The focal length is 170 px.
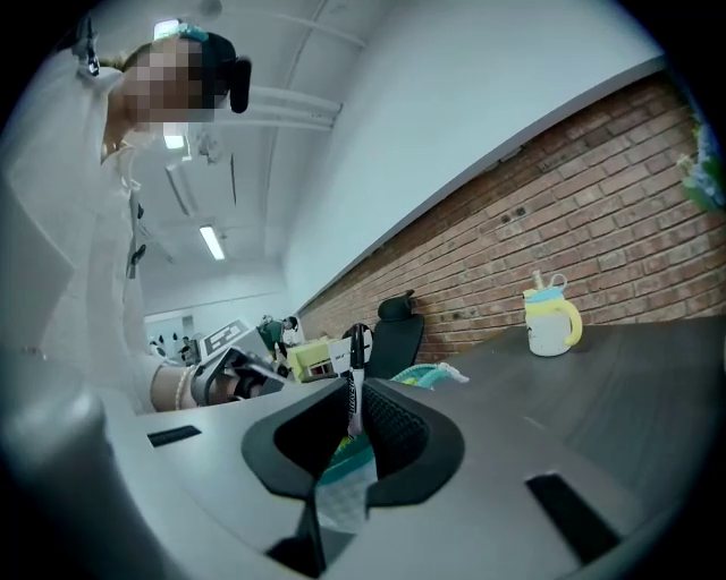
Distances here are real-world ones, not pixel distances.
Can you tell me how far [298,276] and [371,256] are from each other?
190.4 cm

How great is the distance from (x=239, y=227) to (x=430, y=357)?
3.593m

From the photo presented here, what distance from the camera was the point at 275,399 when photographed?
7.2cm

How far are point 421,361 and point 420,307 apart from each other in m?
0.386

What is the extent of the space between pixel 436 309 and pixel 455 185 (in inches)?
26.31

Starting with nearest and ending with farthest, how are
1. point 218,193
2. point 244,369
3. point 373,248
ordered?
point 244,369
point 373,248
point 218,193

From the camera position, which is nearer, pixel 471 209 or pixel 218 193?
pixel 471 209

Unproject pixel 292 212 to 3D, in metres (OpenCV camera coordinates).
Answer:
(-1.173, -1.435, 2.744)

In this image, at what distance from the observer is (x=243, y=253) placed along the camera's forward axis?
11.664ft

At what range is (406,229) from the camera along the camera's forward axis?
1.038 meters

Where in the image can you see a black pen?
(355, 373)

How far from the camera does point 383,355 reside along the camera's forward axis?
1.006 metres

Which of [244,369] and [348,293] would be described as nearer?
[244,369]

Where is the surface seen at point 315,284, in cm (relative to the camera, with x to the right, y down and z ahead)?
(-56.7, -11.3, 223.2)

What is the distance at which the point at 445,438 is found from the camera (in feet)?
0.148

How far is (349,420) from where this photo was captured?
0.097 metres

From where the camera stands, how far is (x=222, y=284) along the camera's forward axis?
132.24 inches

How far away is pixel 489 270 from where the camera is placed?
66.6 cm
